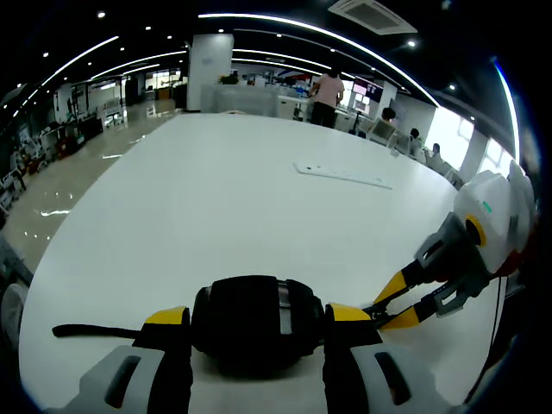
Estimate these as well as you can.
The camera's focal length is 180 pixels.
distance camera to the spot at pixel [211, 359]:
11.6 cm.
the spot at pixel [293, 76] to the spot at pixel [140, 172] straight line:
630.5 cm.
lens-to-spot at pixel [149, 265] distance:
17.0 cm.
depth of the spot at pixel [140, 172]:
29.9 cm.
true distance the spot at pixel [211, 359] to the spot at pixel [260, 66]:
660.4 cm.
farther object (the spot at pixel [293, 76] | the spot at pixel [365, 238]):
The spot at pixel [293, 76].
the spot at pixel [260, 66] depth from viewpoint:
437.9 cm.
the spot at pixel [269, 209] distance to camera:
27.1 cm.
